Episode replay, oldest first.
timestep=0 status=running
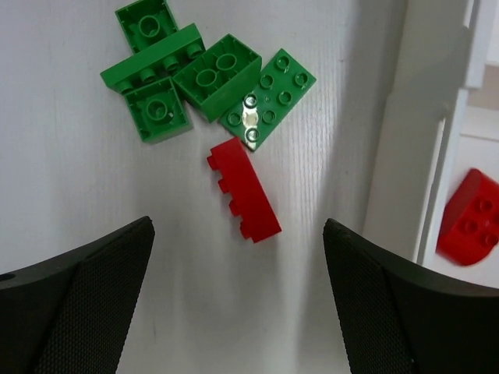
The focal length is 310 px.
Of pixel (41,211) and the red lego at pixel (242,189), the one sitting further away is pixel (41,211).
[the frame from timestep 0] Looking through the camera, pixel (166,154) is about 212 millimetres away.
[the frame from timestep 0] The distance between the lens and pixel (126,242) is 118 millimetres.
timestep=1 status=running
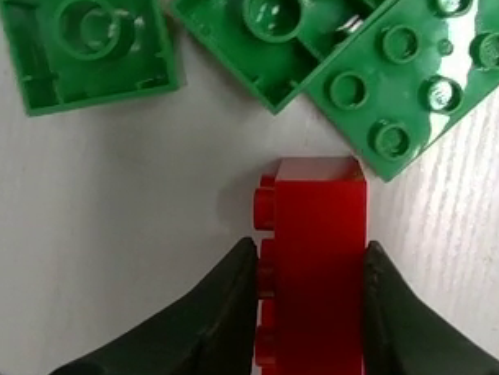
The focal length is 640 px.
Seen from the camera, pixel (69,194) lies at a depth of 163 millimetres.
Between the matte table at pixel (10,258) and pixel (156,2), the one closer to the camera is pixel (156,2).
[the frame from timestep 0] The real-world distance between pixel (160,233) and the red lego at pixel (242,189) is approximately 74 millimetres.
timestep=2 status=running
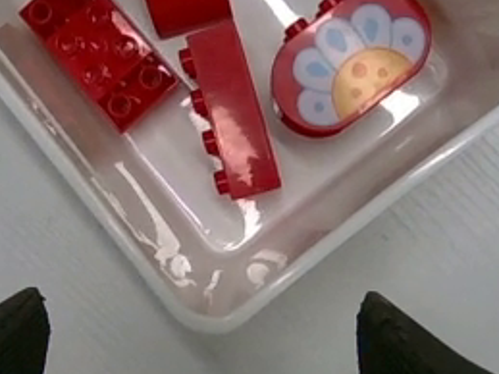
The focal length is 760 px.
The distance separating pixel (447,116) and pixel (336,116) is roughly 42 millimetres.
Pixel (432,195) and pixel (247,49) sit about 96 millimetres from each other.
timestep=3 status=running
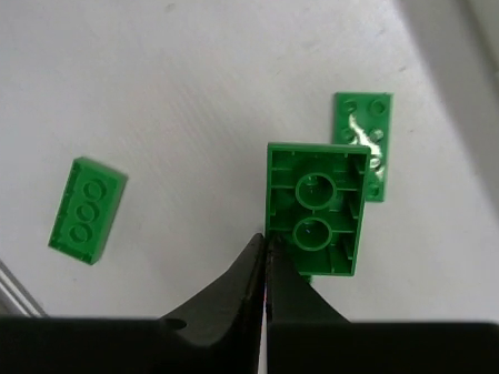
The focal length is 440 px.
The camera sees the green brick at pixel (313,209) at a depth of 156 millimetres.
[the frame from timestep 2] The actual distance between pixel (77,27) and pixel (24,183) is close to 70 millimetres.
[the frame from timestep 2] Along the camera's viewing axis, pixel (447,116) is 283 millimetres out.
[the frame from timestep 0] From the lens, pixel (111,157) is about 211 millimetres away.
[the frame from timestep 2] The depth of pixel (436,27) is 300 millimetres.
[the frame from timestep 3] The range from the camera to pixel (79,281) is 309 millimetres.
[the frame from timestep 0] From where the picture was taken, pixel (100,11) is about 204 millimetres away.
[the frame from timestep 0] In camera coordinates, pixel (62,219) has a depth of 214 millimetres.
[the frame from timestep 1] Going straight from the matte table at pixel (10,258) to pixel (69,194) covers 22 millimetres.
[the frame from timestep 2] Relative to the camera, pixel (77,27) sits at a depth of 297 millimetres.
